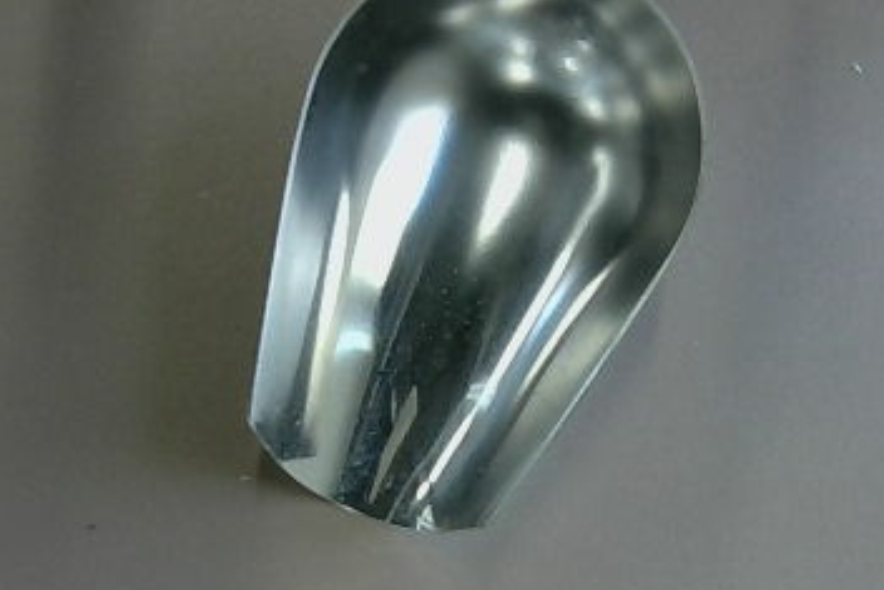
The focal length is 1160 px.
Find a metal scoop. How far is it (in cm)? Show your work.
Position in the image: (473, 234)
Edge pixels: (292, 148), (684, 223)
Span in pixels = sqrt((684 - 292)^2 + (223 - 148)^2) = 399 px
Actual span ≈ 9.7 cm
Depth = focal length * actual span / span in pixels = 1160 * 9.7 / 399 = 28.2 cm
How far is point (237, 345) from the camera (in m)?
0.314
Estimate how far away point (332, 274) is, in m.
0.288
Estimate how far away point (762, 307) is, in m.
0.320
